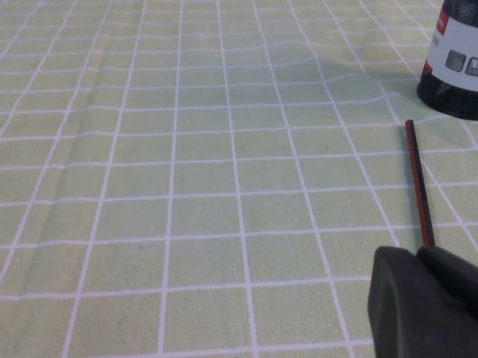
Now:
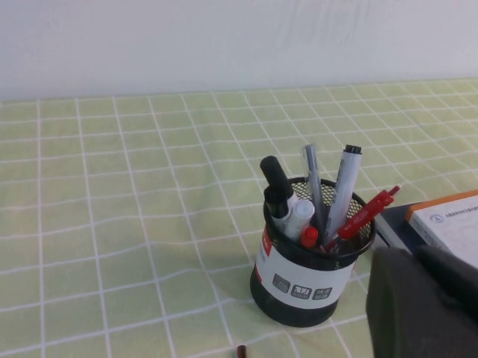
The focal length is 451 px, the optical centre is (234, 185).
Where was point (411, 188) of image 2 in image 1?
out of view
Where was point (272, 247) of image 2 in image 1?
[449, 20]
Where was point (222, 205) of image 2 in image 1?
[386, 42]
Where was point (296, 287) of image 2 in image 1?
[473, 60]
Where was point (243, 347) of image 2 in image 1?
[411, 121]
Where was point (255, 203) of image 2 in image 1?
[420, 44]
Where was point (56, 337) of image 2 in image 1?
[239, 104]
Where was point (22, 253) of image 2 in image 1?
[208, 59]
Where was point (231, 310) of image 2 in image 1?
[397, 103]
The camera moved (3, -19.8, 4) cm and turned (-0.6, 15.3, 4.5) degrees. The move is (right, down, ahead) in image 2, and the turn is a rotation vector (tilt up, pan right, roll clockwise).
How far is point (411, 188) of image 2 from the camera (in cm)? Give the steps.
Same point in image 1: out of view, so can't triangulate
Estimated depth ≈ 56.3 cm
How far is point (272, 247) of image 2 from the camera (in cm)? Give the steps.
Same point in image 1: (449, 20)
Lens distortion: small
Without the rotation = (449, 20) rotated by (0.6, -15.3, -4.5) degrees = (303, 17)
Disparity in y = 17 - 247 = -230 px
Pixels from centre = 17 - 185 = -168 px
Depth = (focal length · move down - pixels from centre · move ahead) / disparity = (451 · (-19.8) - (-168) · 4) / (-230) = (-8929.8 - (-672)) / (-230) = -8257.8 / (-230) = 35.9 cm
